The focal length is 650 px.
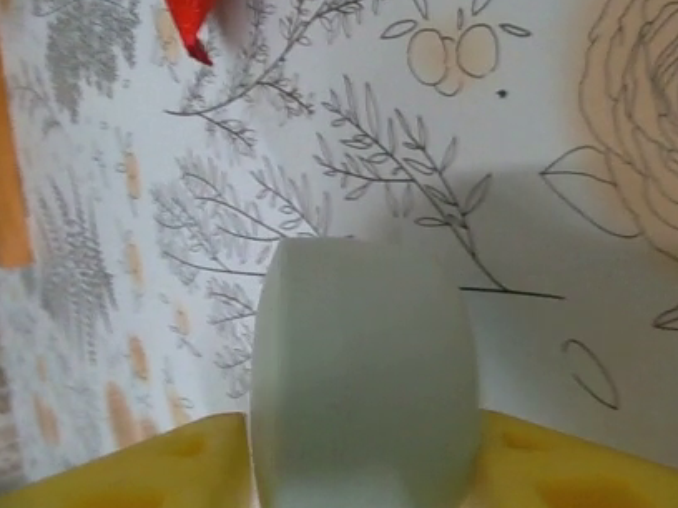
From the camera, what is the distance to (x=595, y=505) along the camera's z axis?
75mm

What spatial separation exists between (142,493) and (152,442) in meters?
0.011

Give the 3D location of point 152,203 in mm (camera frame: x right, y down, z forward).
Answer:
(-63, -17, 217)

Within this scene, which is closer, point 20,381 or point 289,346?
point 289,346

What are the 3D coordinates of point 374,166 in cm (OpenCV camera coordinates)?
(0.7, -1.7, 12.1)

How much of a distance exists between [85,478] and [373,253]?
0.144 feet

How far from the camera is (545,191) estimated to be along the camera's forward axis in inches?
3.63

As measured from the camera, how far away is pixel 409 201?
11.6cm

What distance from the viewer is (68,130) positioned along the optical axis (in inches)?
11.12

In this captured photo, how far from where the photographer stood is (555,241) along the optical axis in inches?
3.66

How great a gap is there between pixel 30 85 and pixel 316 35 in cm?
25.2

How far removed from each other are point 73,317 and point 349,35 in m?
0.270

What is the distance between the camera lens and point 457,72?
10.0 cm

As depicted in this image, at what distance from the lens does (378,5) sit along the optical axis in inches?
4.37

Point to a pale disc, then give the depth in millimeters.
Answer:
[364, 405], 76 millimeters

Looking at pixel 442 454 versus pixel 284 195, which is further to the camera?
pixel 284 195

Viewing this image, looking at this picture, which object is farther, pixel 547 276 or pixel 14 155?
pixel 14 155

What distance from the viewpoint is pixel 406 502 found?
80mm
